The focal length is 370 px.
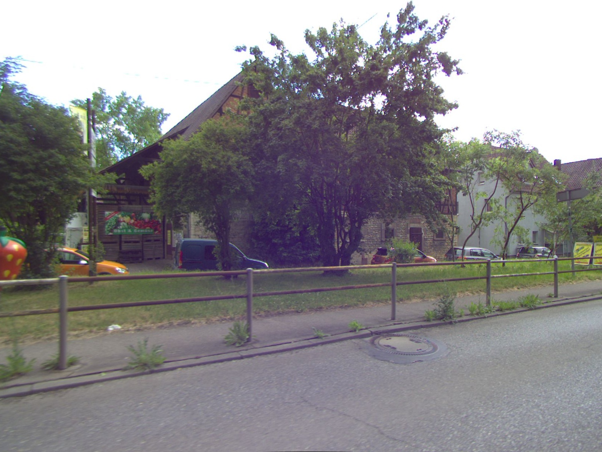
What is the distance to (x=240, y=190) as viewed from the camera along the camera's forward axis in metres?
9.39

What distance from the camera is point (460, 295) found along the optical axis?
825 centimetres

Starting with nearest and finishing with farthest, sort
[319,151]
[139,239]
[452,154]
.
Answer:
[319,151] → [452,154] → [139,239]

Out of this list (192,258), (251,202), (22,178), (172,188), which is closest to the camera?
(22,178)

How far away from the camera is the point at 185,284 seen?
8.85 m

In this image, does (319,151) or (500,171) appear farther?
(500,171)

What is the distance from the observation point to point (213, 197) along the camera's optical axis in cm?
1013

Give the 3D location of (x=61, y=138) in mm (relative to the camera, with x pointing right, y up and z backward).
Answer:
(-5026, 1768, -7938)

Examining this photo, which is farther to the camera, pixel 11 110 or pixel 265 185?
pixel 265 185

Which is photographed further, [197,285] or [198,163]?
[198,163]

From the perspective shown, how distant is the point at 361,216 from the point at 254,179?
146 inches

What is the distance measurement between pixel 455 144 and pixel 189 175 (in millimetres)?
9573

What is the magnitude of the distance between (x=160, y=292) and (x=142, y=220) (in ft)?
54.4

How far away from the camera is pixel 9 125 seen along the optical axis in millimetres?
7442

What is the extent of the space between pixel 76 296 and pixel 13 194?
7.37 ft

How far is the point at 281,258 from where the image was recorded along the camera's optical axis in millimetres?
22082

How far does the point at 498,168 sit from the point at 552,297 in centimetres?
671

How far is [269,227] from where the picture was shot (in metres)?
20.8

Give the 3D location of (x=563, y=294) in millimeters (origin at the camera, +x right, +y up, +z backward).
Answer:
(6092, -1524, -8395)

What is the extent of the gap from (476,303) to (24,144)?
9387 millimetres

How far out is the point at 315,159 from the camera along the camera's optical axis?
9.43m

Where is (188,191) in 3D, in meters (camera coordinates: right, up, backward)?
(-2.68, 0.79, -8.92)

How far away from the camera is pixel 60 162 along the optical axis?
26.6 feet
